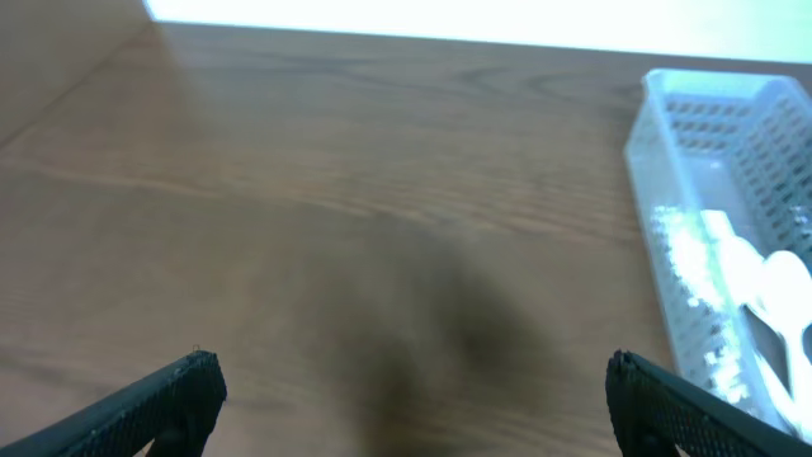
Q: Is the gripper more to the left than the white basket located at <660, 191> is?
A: Yes.
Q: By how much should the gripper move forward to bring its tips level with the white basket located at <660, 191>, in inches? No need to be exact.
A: 10 inches.
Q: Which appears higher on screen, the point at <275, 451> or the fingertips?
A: The fingertips.
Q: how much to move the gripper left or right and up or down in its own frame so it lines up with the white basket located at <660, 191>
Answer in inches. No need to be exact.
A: 8 inches to the right and 2 inches down.
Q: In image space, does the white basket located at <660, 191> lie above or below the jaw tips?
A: Above.
